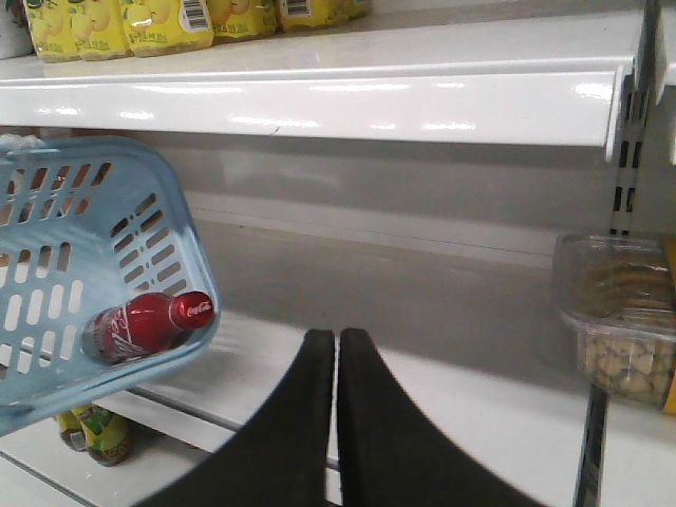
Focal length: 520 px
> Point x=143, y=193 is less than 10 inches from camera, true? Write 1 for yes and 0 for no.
0
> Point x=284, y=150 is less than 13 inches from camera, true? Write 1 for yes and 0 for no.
0
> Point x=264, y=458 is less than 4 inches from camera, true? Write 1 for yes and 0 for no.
1
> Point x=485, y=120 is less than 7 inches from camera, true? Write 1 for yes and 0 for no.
0
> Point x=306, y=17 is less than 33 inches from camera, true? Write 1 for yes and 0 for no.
1
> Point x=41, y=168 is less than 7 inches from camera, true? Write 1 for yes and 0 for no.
0
